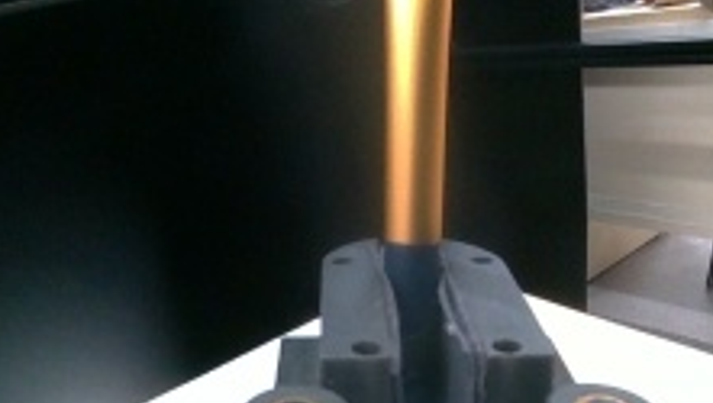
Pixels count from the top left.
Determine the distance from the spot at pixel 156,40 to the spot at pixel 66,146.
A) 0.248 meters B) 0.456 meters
A) 0.248 meters
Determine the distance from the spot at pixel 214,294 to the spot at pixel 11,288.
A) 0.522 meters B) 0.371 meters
B) 0.371 meters
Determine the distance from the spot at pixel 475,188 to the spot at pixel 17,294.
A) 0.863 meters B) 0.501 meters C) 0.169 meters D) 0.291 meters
A) 0.863 meters
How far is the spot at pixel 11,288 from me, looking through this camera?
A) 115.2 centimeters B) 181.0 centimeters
A) 115.2 centimeters
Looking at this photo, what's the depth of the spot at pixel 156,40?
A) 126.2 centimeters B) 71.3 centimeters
A) 126.2 centimeters
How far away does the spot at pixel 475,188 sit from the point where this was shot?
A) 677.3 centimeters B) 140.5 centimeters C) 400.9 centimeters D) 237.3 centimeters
B) 140.5 centimeters
